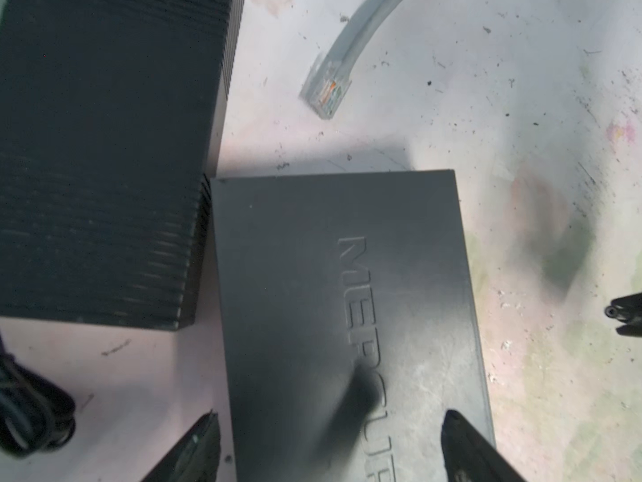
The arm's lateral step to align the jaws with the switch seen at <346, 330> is 0.8 cm to the right.
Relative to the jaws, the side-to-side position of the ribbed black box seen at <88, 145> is 7.7 cm to the left.
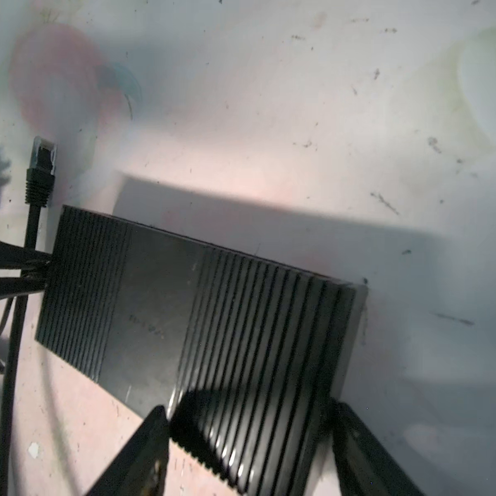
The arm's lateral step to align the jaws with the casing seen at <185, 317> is 2.0 cm to the left.
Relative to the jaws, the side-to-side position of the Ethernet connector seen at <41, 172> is 13.2 cm to the left.
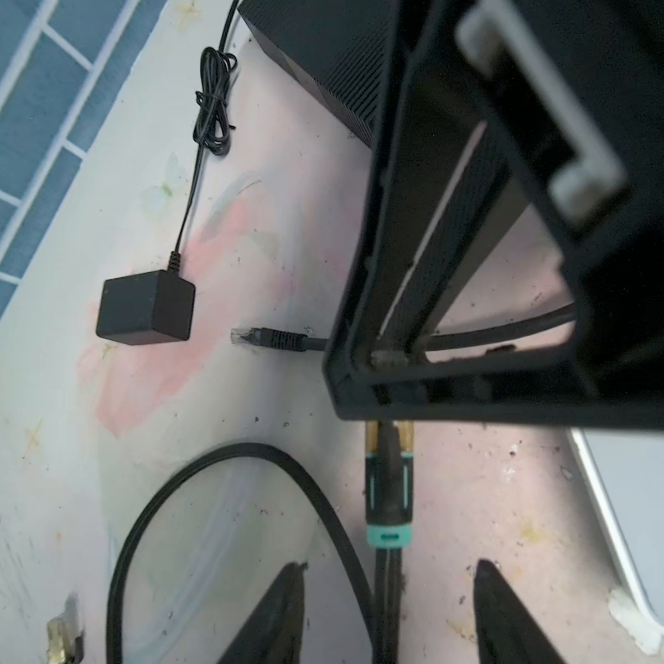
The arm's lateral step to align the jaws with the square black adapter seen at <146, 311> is 13.4 cm to the left.
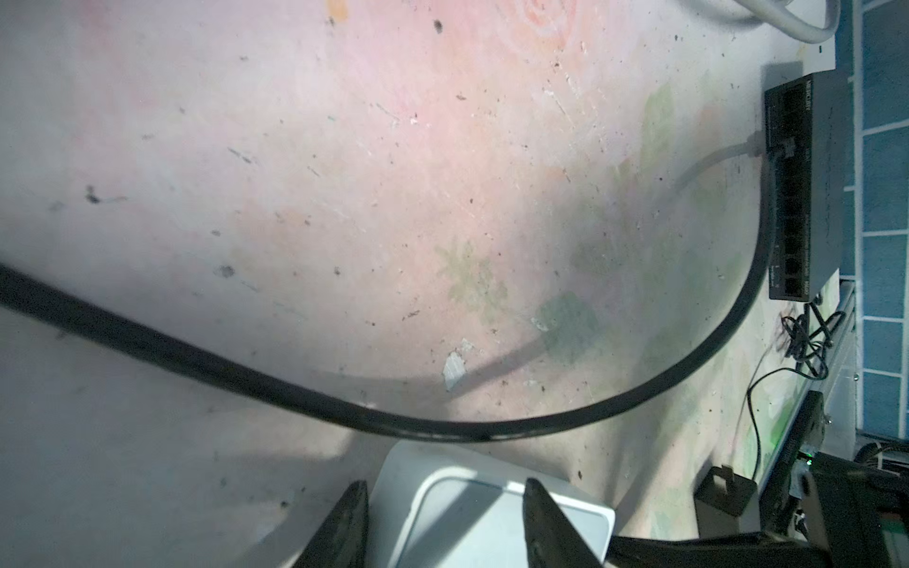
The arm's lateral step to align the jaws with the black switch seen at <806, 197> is 28.3 cm to the right.
